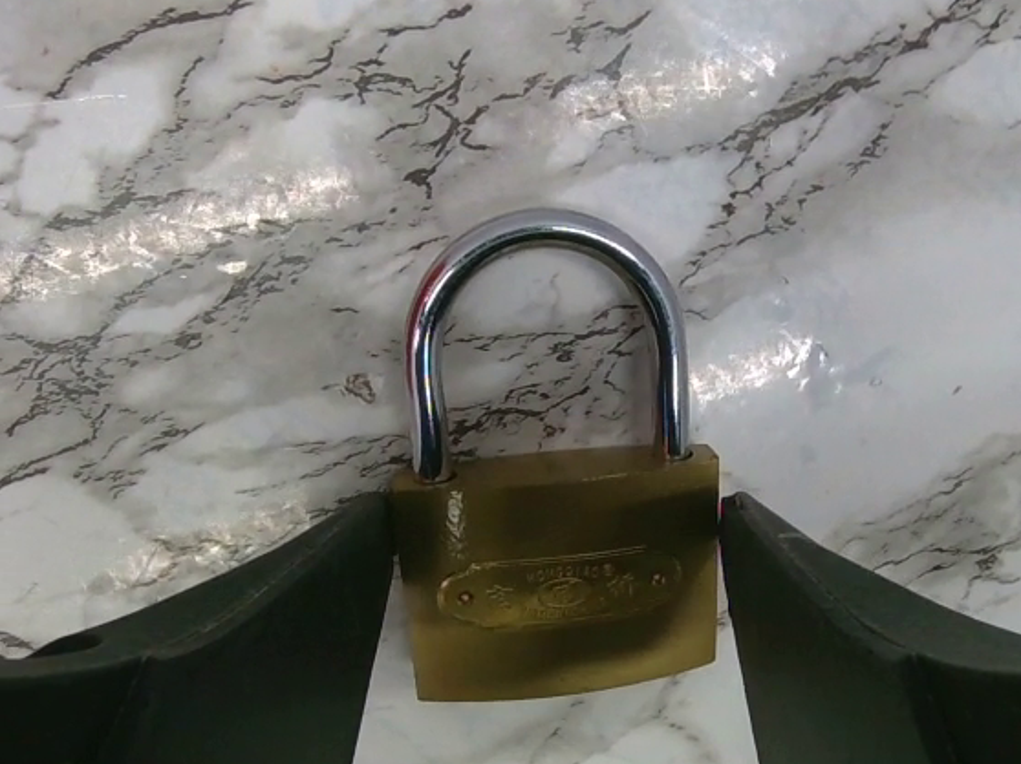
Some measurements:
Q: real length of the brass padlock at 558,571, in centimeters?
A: Roughly 10.1 cm at its longest.
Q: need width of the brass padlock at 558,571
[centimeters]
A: Probably around 6.1 cm.
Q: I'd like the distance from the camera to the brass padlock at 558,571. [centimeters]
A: Close to 14.5 cm.
